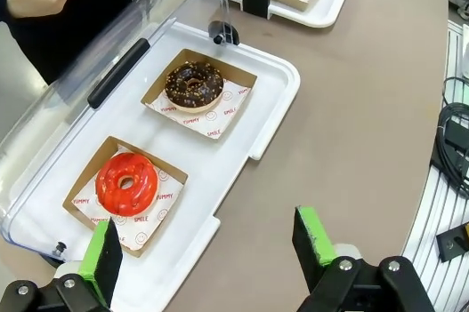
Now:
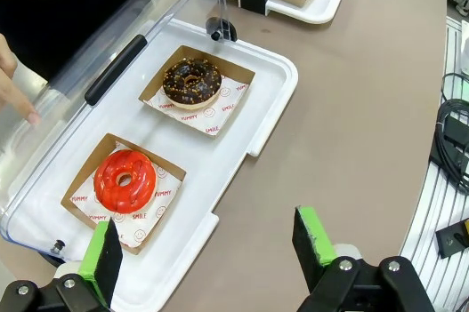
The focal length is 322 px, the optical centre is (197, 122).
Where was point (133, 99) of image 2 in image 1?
[136, 102]
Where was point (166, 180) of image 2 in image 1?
[168, 183]
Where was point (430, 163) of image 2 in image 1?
[431, 167]
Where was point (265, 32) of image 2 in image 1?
[267, 36]
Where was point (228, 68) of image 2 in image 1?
[230, 71]
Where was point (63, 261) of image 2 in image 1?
[64, 262]
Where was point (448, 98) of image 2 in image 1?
[449, 102]
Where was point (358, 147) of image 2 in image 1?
[359, 151]
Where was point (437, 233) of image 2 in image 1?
[437, 237]
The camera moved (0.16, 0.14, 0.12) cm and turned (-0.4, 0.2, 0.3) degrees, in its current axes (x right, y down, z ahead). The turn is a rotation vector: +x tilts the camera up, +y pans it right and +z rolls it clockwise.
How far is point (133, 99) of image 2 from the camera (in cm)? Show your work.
In image 1: (136, 102)
Lens distortion: small
Corrected for the turn = (136, 102) rotated by (0.4, -0.2, -0.3) degrees = (135, 100)
Shift in x = 135 - 133 = 2 px, too small to triangulate
Estimated depth: about 53.2 cm
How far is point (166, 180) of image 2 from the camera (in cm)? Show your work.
In image 1: (168, 183)
Lens distortion: small
Corrected for the turn = (168, 183) rotated by (0.4, -0.2, -0.3) degrees = (167, 181)
Shift in x = 167 - 166 = 1 px, too small to triangulate
Estimated depth: about 45.3 cm
